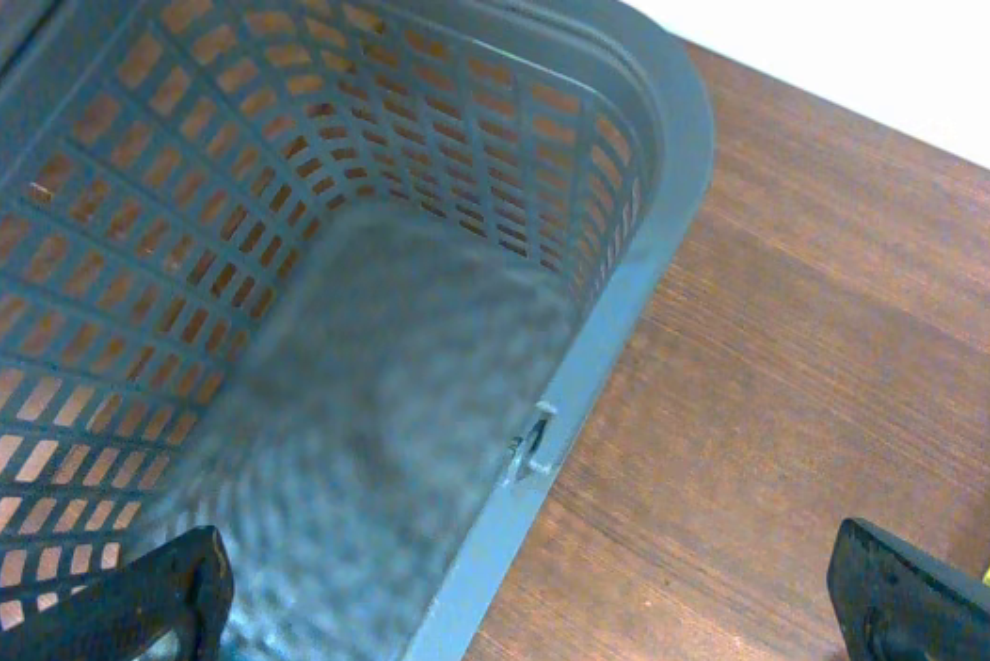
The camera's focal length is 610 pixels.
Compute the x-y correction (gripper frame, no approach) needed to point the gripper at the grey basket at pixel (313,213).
17.5 cm left, then 4.9 cm down
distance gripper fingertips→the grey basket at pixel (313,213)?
44.1 cm
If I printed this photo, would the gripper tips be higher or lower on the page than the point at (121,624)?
higher
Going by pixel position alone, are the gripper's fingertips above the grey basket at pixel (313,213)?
no
